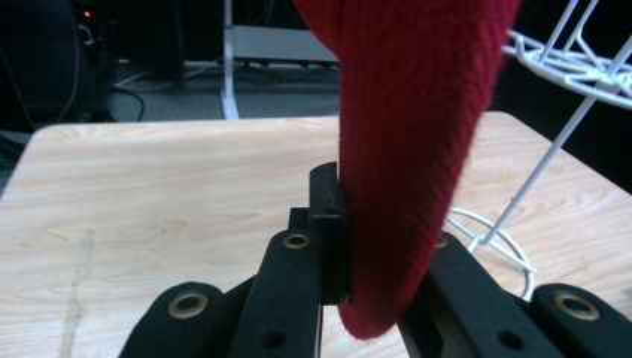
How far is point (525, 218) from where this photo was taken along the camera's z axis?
411 millimetres

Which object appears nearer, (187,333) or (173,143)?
(187,333)

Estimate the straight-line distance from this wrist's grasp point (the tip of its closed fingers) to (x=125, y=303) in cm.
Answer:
22.3

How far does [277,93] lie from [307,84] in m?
0.249

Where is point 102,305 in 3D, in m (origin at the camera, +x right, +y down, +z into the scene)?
(-0.162, 0.095, 0.243)

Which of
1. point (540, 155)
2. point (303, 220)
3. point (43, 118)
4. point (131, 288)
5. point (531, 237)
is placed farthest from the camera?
point (43, 118)

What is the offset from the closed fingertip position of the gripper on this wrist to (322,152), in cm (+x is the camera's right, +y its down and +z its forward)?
(-0.1, -4.4, 33.2)

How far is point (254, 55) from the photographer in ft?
5.239

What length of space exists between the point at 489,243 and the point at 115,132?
17.90 inches

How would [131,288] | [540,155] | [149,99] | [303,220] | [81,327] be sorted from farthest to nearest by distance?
[149,99] > [540,155] > [131,288] > [81,327] > [303,220]

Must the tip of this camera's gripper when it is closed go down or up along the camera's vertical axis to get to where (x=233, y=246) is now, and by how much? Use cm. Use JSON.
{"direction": "down", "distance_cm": 5.6}

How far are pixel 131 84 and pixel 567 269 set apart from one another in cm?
189.4

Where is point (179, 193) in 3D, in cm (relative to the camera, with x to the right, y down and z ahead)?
(-14.5, 1.5, 34.4)

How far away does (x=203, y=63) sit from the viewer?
1.899 metres

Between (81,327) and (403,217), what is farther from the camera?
(81,327)

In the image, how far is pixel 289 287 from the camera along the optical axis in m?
0.060

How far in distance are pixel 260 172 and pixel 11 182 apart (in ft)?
0.804

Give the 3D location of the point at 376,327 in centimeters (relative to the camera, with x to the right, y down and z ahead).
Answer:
(1.5, 3.7, 8.0)

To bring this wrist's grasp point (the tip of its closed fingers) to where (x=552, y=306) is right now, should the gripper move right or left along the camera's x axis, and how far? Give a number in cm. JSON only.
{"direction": "right", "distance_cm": 3.2}

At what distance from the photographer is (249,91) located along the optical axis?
1.796 metres

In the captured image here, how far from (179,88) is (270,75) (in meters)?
0.554

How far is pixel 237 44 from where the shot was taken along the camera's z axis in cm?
153.2

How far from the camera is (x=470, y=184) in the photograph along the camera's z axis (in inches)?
17.72

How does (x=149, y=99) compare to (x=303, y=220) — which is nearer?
(x=303, y=220)

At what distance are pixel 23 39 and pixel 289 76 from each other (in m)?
1.271

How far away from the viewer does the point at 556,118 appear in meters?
1.290

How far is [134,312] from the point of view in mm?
243
